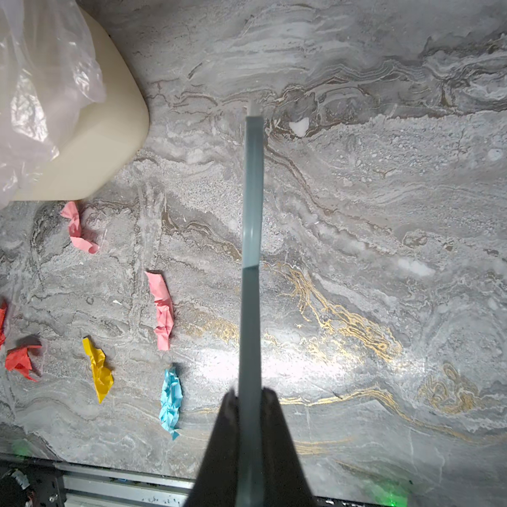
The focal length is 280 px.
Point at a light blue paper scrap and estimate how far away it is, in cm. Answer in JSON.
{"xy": [171, 389], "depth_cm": 37.4}
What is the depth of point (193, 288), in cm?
36.7
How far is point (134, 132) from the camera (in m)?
0.339
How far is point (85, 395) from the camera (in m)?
0.447
